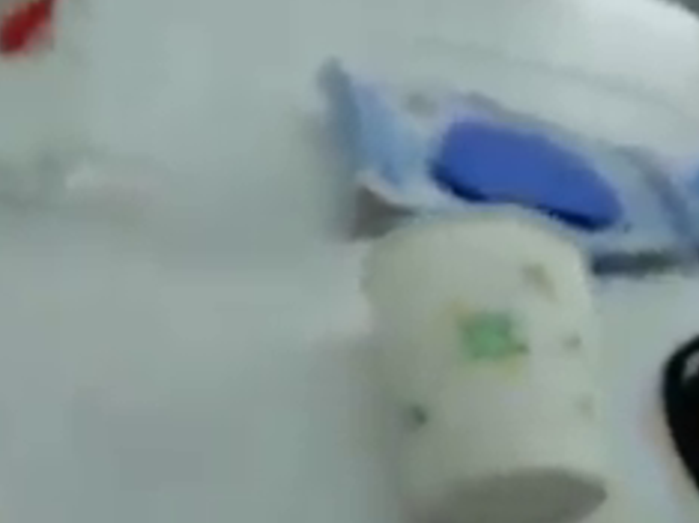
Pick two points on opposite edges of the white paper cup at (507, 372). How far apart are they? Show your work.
Physical size ~ 5.7 cm
Endpoints: (393, 394), (595, 356)
Size in the image = sqrt((595 - 393)**2 + (394 - 356)**2) = 206 px
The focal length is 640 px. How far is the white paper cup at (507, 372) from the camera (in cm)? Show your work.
Depth = focal length * physical size / size in the image = 640 * 5.7 / 206 = 17.7 cm
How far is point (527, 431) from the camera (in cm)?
14.8
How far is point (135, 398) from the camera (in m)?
0.179
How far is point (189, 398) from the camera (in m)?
0.185
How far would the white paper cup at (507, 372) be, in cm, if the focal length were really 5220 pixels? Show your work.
Depth = focal length * physical size / size in the image = 5220 * 5.7 / 206 = 144.4 cm
